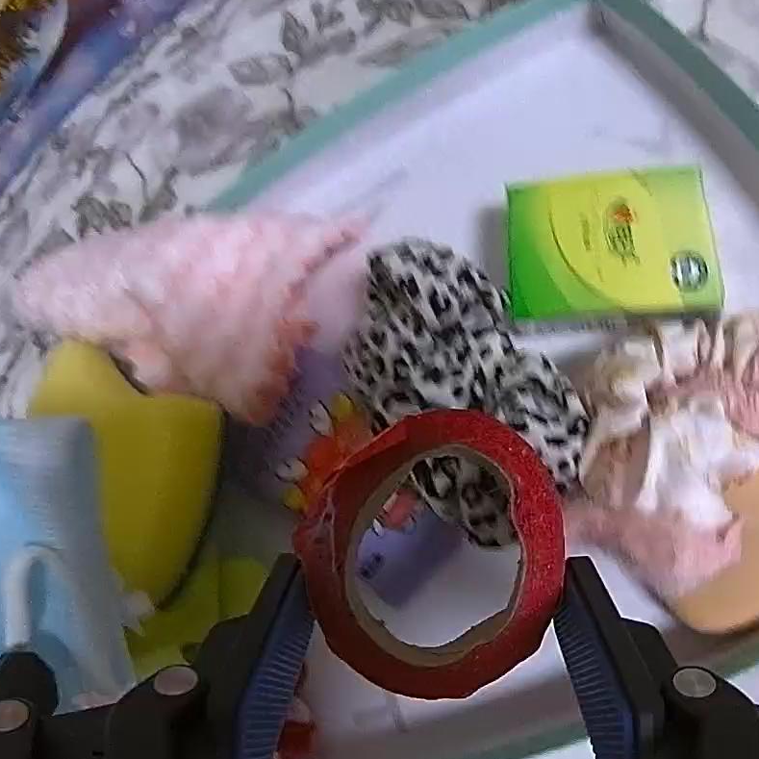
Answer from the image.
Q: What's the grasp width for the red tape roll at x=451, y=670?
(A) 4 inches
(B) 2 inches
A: B
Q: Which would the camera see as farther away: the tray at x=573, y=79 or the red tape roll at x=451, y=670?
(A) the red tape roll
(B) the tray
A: B
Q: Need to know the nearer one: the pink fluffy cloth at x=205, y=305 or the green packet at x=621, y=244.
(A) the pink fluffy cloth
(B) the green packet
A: B
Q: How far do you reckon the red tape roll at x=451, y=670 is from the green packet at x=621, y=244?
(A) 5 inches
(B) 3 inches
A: A
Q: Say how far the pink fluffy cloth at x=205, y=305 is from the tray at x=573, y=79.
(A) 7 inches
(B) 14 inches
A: A
